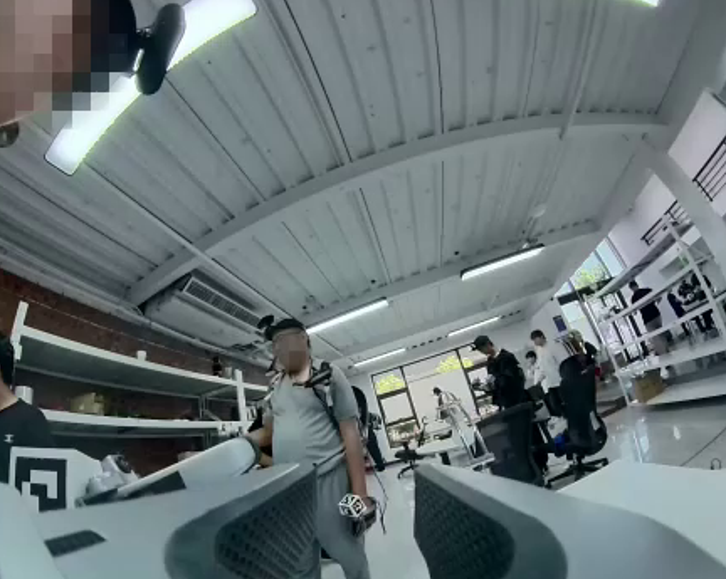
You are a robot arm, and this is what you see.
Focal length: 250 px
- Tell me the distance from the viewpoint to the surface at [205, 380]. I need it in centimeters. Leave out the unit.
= 198.3
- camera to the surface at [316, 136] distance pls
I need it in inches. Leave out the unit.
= 66.2
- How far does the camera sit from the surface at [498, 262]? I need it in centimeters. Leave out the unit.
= 299.9
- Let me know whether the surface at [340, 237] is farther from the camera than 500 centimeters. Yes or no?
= No.
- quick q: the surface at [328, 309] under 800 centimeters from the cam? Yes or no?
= Yes.
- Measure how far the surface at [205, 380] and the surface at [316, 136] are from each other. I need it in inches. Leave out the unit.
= 86.0
